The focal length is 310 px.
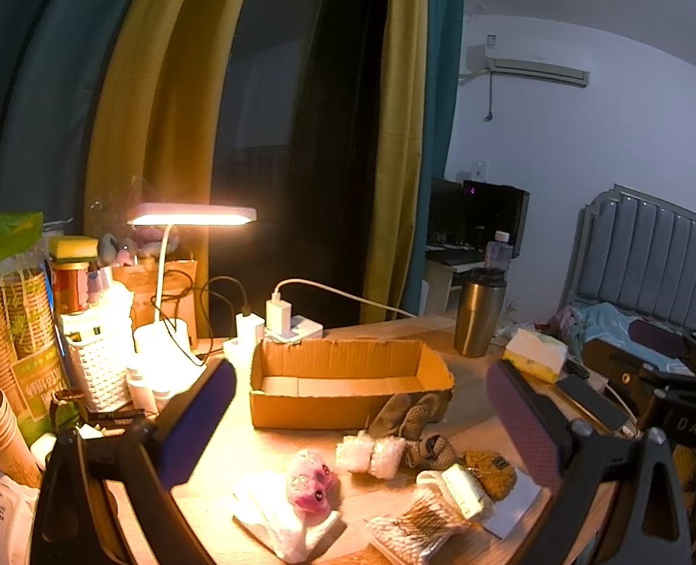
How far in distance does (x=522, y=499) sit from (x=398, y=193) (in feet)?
3.205

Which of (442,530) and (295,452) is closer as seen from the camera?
(442,530)

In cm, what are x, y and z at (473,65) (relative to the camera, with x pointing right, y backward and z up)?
(94.1, -175.1, 165.3)

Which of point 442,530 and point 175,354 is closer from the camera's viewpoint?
point 442,530

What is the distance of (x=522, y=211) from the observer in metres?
1.646

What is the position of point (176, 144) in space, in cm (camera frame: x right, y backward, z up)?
(-33.1, -47.6, 26.2)

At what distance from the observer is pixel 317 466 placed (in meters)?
0.265

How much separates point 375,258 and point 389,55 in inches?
30.12

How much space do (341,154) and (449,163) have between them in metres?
1.183

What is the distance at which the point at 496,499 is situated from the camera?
0.751 feet

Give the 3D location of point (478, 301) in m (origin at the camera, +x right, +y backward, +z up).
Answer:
(0.235, -0.514, -0.035)

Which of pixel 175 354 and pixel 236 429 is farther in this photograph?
pixel 175 354

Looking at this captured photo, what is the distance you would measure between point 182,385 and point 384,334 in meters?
0.407

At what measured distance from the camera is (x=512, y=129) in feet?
5.742

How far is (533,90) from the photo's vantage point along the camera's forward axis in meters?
1.578

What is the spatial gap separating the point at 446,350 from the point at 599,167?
1.979 m

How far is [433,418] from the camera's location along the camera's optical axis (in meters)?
0.375

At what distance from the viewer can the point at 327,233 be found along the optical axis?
3.970 ft

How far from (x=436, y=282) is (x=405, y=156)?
59.9cm

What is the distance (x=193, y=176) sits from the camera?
19.15 inches

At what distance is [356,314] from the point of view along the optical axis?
3.977ft

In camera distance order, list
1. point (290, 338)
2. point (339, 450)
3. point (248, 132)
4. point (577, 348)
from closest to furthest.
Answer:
point (339, 450)
point (290, 338)
point (248, 132)
point (577, 348)

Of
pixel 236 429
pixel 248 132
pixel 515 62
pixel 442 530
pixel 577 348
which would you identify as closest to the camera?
pixel 442 530
